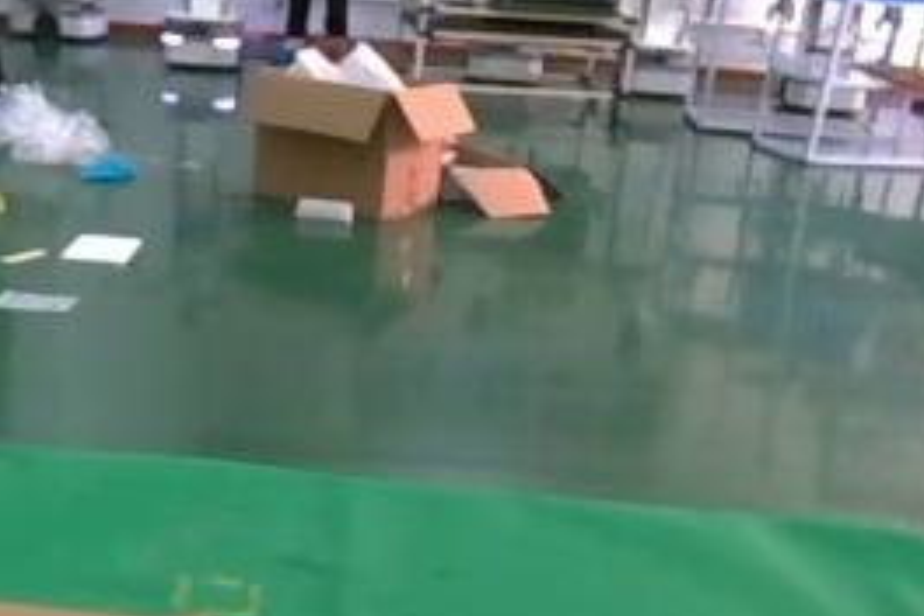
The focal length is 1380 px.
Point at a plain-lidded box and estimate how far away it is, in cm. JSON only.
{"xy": [365, 148], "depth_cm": 400.0}
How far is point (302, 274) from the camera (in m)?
3.548
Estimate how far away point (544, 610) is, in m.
0.630
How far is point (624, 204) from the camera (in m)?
4.299
